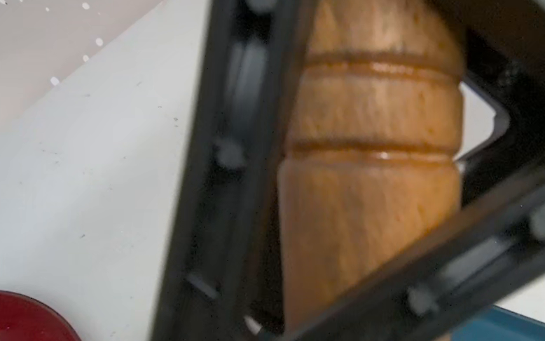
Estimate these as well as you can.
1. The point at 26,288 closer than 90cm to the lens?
Yep
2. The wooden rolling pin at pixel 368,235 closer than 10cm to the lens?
Yep
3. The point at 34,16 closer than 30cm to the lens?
Nope
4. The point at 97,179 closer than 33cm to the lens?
Nope
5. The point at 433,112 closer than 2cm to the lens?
Nope
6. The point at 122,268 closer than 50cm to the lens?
Yep
